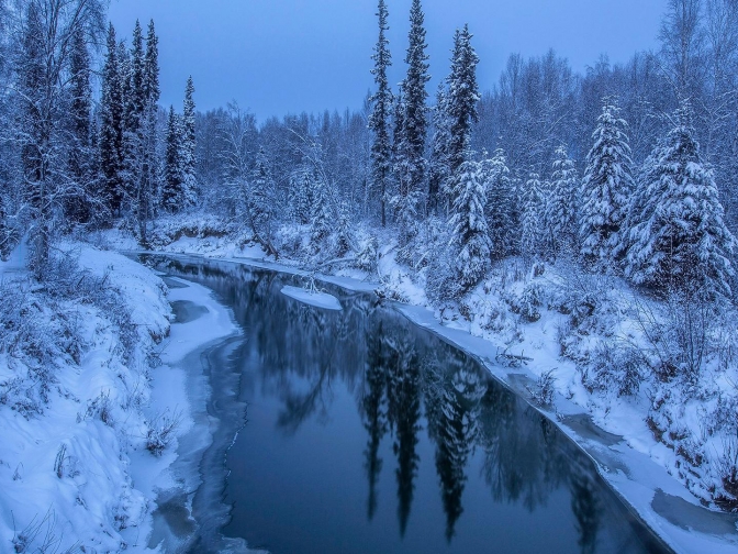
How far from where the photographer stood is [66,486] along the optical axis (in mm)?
6134

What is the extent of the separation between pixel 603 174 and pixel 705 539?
15303 millimetres

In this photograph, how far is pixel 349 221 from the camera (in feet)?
127

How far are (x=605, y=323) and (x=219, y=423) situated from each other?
12.8m

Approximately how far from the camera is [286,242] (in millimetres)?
45920

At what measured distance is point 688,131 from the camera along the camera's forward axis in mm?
15690

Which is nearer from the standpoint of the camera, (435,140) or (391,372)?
(391,372)

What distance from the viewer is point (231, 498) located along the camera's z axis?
8680mm

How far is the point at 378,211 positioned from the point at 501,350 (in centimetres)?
3447

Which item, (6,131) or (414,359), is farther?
(414,359)

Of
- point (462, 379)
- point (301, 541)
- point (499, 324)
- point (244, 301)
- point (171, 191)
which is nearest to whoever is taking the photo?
point (301, 541)

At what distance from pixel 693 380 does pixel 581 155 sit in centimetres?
4220

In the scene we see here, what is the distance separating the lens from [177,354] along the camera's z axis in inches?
629

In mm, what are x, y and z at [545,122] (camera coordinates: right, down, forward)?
(15072, -13192, 38209)

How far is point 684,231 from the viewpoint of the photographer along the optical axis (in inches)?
606

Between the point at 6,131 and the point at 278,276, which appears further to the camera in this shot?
the point at 278,276

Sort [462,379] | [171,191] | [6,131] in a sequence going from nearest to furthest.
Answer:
1. [6,131]
2. [462,379]
3. [171,191]

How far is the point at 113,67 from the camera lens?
44.5 m

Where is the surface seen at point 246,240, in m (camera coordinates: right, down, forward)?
(-13.21, -3.96, 47.62)

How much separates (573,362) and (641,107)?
25.0 meters

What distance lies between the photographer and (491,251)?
25.2 m

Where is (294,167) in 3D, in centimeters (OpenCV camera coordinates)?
(-1008, -1483, 6009)

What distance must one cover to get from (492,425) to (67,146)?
14.3 metres
